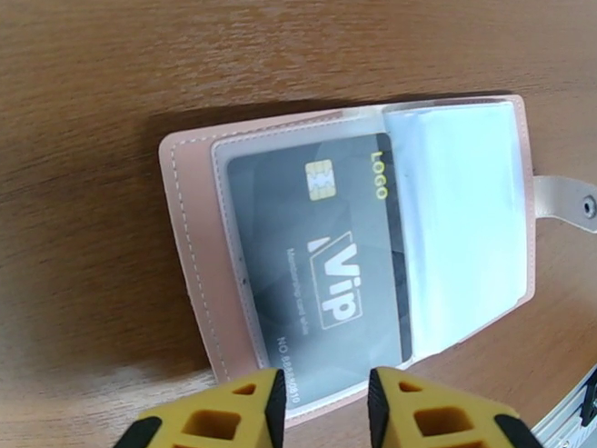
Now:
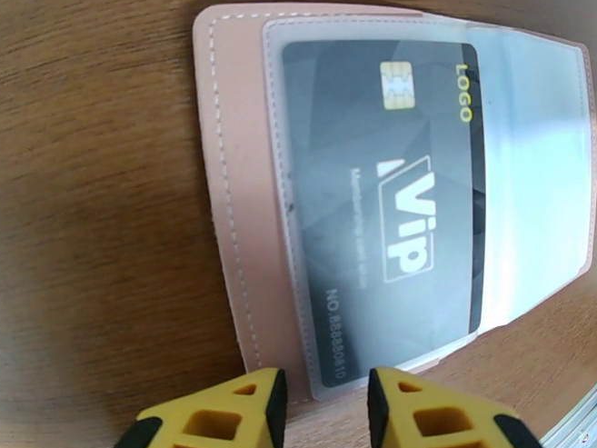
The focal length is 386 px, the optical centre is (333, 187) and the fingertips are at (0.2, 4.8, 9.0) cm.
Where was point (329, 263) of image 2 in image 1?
[277, 319]
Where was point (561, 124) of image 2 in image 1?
[488, 175]
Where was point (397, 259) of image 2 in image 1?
[331, 311]
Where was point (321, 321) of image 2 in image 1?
[275, 360]
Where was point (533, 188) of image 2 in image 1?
[459, 238]
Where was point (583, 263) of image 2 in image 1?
[524, 293]
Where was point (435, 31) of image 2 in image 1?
[353, 127]
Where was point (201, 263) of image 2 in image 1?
[179, 317]
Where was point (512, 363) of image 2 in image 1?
[458, 383]
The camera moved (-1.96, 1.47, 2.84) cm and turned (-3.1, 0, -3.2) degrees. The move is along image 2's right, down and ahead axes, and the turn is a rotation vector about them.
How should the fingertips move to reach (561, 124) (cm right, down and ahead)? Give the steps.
In image 1: (488, 175)
Lens distortion: too large to triangulate
Estimated depth ~ 12.3 cm
Right of the camera ~ 8.6 cm
Down from the camera ~ -2.4 cm
Offset = (right, down, depth) - fingertips = (8.6, -2.4, 12.3) - (0.2, 4.8, 9.0) = (8.4, -7.2, 3.3) cm
Is that point where the fingertips would close? no
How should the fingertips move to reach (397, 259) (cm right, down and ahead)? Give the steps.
In image 1: (331, 311)
Lens distortion: small
Without the rotation = (331, 311) rotated by (3.1, 0, 3.2) degrees = (325, 288)
Parallax in x = 325 - 397 = -72 px
Pixels from centre = 325 - 333 = -8 px
Depth = (focal length * move right - pixels from centre * move ahead) / parallax = (386 * (-1.96) - (-8) * 2.84) / (-72) = (-756.56 - (-22.72)) / (-72) = -733.84 / (-72) = 10.2 cm
Right of the camera = (x - centre x) * depth / focal length = (397 - 333) * 10.2 / 386 = 1.7 cm
Down from the camera = (y - centre y) * depth / focal length = (259 - 187) * 10.2 / 386 = 1.9 cm
Offset = (right, down, depth) - fingertips = (1.7, 1.9, 10.2) - (0.2, 4.8, 9.0) = (1.5, -2.9, 1.2) cm
Is that point where the fingertips would close? no
